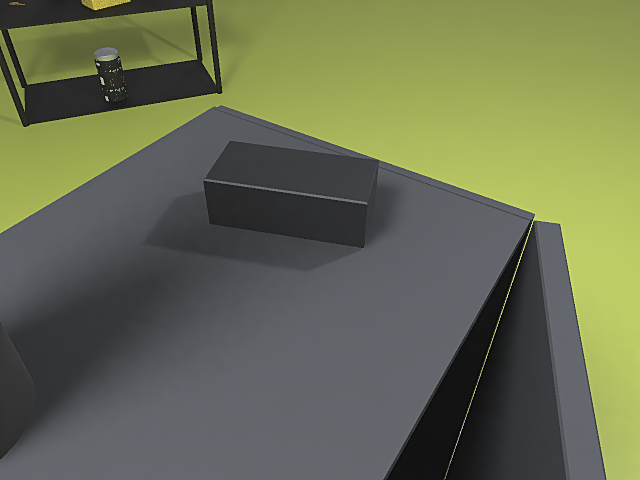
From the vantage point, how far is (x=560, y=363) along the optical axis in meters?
0.232

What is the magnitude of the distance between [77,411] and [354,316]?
0.119 m

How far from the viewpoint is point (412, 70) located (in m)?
1.733

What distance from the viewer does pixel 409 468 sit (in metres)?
0.476

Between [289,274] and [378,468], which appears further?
[289,274]

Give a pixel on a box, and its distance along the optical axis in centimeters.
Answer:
(292,193), 27.2 centimeters

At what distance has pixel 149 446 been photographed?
0.663 feet

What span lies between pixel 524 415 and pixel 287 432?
0.409 ft

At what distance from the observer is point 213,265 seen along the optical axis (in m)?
0.274

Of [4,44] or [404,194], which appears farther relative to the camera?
[4,44]

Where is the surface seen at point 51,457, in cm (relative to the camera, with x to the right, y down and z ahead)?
(-9.6, 7.8, 19.9)

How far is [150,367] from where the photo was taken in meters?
0.228

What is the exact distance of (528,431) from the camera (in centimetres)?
25.4

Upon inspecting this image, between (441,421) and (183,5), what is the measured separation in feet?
4.268

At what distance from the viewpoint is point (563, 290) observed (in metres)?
0.264

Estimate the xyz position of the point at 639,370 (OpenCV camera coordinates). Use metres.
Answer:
(0.513, 0.210, 0.890)

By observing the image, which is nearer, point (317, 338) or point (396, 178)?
point (317, 338)

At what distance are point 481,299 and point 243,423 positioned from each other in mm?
123
